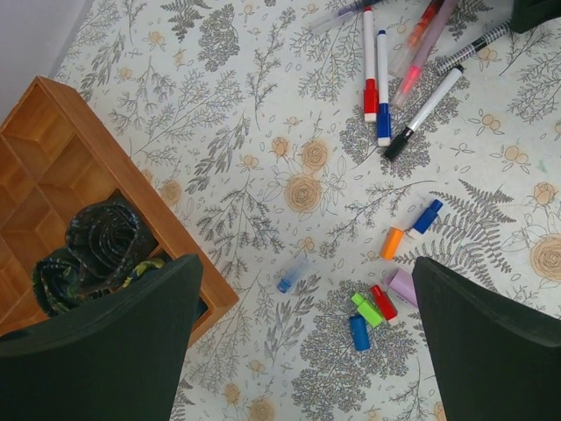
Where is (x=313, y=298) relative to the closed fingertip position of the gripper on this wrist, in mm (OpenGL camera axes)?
(23, -70, -235)

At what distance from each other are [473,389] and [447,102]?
0.30 m

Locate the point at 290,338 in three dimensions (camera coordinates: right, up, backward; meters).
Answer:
(0.011, -0.133, -0.393)

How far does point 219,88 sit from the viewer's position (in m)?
0.42

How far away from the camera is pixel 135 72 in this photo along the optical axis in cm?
46.8

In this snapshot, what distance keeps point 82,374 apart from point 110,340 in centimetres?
1.0

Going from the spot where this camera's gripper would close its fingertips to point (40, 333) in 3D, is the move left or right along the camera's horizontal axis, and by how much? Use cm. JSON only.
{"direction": "left", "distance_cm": 5.8}

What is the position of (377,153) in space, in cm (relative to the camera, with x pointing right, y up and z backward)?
(9.5, 5.5, -36.0)

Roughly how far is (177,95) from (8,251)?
306 millimetres

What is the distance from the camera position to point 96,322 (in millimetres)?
86

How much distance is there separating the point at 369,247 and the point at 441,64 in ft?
0.61

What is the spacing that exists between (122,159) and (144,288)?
0.38 meters

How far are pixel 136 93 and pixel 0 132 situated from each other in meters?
0.17

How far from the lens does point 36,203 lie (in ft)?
1.60

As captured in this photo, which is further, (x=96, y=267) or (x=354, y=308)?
(x=96, y=267)

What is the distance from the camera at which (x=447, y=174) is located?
336 mm

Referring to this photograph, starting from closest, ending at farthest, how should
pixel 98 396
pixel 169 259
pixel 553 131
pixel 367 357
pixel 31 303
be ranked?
pixel 98 396 → pixel 553 131 → pixel 367 357 → pixel 169 259 → pixel 31 303

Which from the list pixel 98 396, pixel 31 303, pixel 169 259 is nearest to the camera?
pixel 98 396

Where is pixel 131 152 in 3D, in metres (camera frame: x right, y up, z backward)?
(-0.177, 0.070, -0.468)

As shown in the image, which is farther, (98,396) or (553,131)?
(553,131)

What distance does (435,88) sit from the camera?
0.34 metres

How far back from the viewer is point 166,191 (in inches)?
17.71

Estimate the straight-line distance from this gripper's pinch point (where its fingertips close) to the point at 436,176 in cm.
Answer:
24.0

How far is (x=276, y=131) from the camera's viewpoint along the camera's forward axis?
0.40 metres

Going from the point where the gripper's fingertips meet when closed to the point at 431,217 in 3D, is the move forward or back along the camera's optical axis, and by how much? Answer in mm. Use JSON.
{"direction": "forward", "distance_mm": 181}

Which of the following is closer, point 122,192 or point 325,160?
point 325,160

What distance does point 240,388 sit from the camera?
41.4cm
